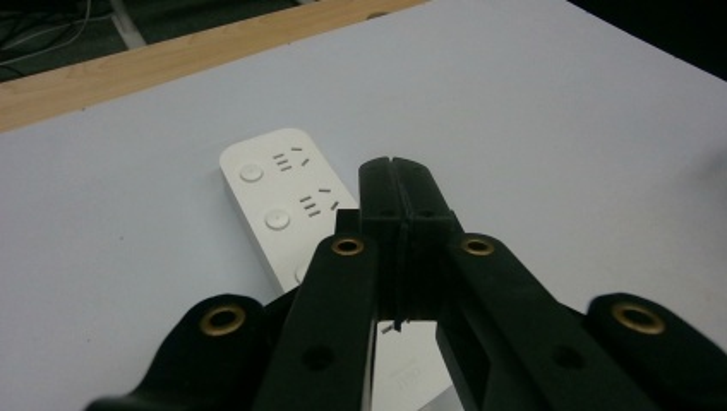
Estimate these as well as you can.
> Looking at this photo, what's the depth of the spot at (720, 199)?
about 12.7 inches
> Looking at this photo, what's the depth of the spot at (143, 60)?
about 15.2 inches
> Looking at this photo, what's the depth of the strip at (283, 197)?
about 9.5 inches
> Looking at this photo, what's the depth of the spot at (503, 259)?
about 2.9 inches
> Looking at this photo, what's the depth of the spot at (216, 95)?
about 13.3 inches
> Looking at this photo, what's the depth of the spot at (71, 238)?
about 9.6 inches
